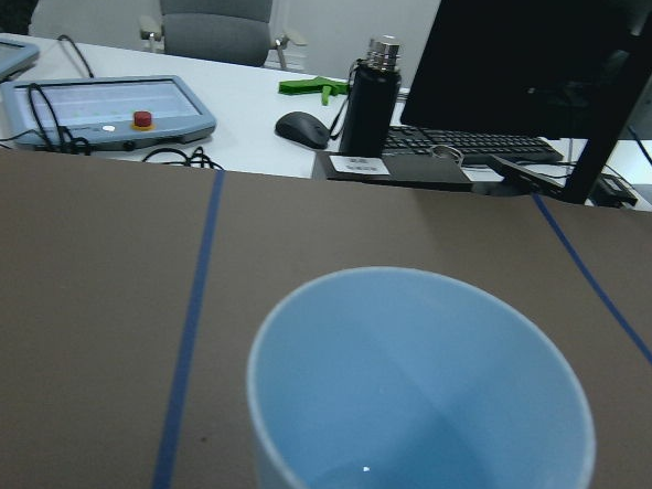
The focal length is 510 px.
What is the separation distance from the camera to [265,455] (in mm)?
131

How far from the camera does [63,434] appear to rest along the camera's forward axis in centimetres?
30.6

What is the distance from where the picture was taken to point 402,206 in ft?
1.923

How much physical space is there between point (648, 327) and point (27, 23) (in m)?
1.425

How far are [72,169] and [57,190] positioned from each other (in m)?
0.043

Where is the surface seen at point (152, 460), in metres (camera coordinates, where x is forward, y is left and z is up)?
(0.302, 0.102, -0.127)

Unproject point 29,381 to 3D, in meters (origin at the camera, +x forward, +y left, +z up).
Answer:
(0.330, 0.191, -0.088)

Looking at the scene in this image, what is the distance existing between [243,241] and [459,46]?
388 mm

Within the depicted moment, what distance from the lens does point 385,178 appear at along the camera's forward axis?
71.3 centimetres

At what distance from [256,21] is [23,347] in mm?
1923

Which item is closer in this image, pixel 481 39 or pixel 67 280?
pixel 67 280

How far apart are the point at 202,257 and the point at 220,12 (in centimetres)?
178.0

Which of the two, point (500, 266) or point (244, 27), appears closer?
point (500, 266)

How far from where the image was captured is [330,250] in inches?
19.59

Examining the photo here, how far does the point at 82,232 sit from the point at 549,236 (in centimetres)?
49.7

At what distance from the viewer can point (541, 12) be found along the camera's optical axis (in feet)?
2.095

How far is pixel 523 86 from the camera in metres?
0.702

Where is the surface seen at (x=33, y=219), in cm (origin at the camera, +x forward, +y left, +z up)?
(46.1, 26.2, 2.3)

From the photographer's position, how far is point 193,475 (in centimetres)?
29.9

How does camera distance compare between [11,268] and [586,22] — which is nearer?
[11,268]

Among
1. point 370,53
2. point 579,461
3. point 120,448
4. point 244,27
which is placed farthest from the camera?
point 244,27

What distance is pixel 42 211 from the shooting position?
0.471m

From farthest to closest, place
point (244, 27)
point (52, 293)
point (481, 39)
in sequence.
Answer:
point (244, 27) → point (481, 39) → point (52, 293)
